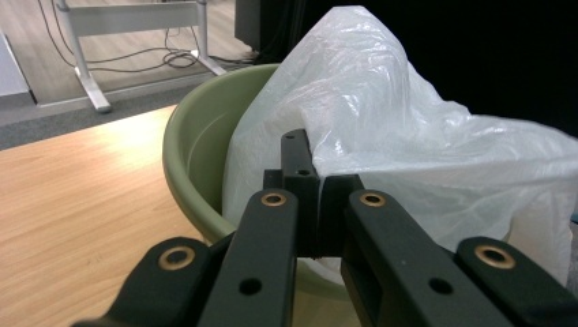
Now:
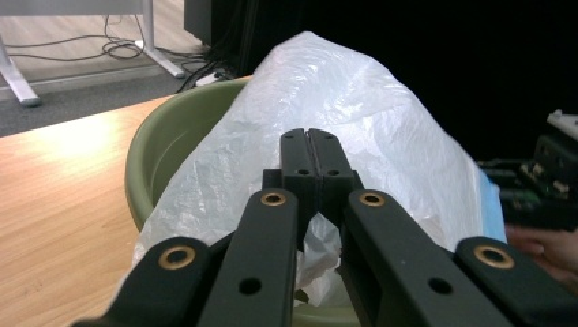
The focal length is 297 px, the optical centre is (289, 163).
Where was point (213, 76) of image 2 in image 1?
hidden
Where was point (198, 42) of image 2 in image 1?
[248, 49]
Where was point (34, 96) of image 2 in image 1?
[107, 103]
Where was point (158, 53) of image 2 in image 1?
[212, 61]
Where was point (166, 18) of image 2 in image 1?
[220, 28]
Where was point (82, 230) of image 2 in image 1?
[136, 212]
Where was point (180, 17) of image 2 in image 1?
[231, 26]
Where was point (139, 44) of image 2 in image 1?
[195, 53]
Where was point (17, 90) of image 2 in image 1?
[94, 99]
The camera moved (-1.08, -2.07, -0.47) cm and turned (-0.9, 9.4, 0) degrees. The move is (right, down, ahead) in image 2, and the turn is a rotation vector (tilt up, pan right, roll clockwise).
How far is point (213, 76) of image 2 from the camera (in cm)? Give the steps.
Match in image 1: hidden, so can't triangulate
Depth by eye ~ 189.3 cm
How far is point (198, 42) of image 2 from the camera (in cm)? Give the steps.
Match in image 1: (248, 49)
Lens distortion: small
With the camera's turn undone = (248, 49) rotated by (0.9, -9.4, 0) degrees = (196, 39)
Disparity in y = 39 - 42 = -3 px, too small to triangulate
Depth by eye ~ 226.4 cm
